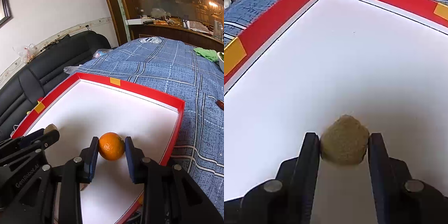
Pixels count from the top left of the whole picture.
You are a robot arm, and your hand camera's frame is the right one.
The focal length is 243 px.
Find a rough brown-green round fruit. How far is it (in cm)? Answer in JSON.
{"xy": [345, 140], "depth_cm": 11.1}
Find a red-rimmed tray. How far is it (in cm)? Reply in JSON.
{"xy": [283, 32], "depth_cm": 19.4}
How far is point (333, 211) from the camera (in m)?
0.115
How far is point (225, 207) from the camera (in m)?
0.069
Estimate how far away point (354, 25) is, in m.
0.204
